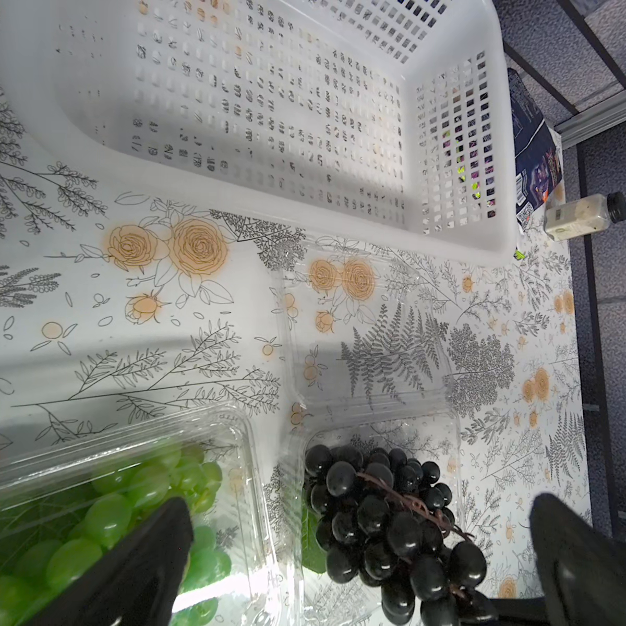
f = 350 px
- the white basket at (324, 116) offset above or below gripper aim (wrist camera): up 9.2 cm
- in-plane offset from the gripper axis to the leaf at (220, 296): left 10.1 cm, down 2.2 cm
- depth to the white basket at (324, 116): 32.9 cm
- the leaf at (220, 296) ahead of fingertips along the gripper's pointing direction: 17.7 cm
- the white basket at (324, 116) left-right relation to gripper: left
